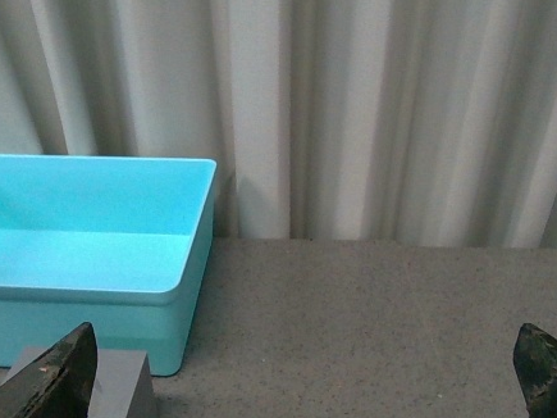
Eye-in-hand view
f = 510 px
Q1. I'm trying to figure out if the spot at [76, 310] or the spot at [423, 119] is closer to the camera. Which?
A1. the spot at [76, 310]

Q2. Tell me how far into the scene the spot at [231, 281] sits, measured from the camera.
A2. 54.3 cm

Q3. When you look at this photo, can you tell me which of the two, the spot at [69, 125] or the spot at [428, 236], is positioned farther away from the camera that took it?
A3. the spot at [428, 236]

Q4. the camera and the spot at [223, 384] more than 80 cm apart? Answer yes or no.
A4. no

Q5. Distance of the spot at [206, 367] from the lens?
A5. 43.8 cm

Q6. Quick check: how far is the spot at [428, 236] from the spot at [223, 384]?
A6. 35.1 cm

